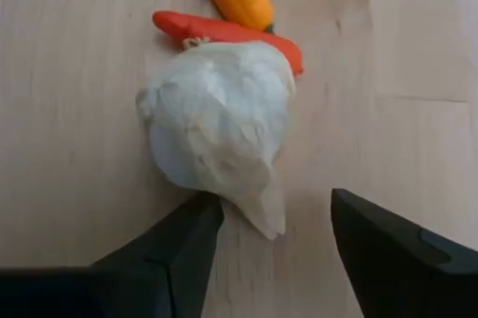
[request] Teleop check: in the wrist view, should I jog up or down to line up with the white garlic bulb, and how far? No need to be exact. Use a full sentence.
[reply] Viewed through the wrist-mounted camera, the white garlic bulb is displaced vertically from the gripper's boresight by 3 centimeters up.
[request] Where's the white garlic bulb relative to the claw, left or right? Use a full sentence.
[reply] Horizontally, the white garlic bulb is offset from the gripper to the left.
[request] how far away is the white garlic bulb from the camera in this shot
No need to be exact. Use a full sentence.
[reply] Judging by eye, the white garlic bulb is 7 centimeters from the camera.
